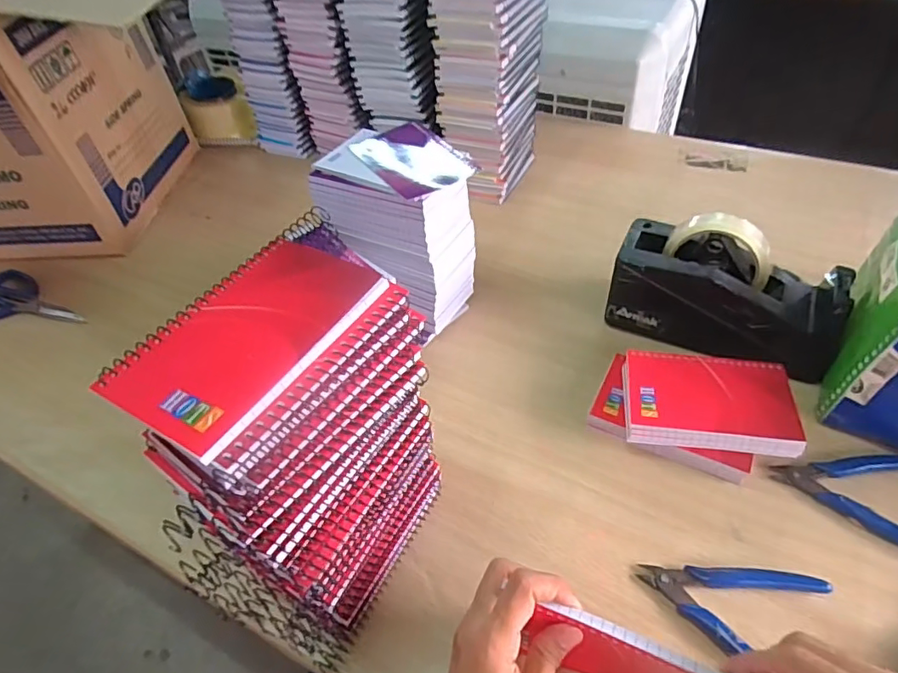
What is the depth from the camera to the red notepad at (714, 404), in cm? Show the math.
Edges: (624, 395), (799, 412)
Real size across the view ≈ 14.4 cm
Apparent size = sqrt((799 - 624)^2 + (412 - 395)^2) = 176 px
Focal length ≈ 540 px
Depth = focal length * real size / apparent size = 540 * 14.4 / 176 = 44.2 cm
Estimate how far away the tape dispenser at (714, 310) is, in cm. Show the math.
Edges: (614, 262), (846, 327)
Real size across the view ≈ 22.6 cm
Apparent size = sqrt((846 - 614)^2 + (327 - 262)^2) = 241 px
Depth = focal length * real size / apparent size = 540 * 22.6 / 241 = 50.6 cm
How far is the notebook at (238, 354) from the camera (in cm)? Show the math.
Edges: (117, 408), (321, 216)
Real size across the view ≈ 14.6 cm
Apparent size = sqrt((321 - 117)^2 + (408 - 216)^2) = 280 px
Depth = focal length * real size / apparent size = 540 * 14.6 / 280 = 28.2 cm
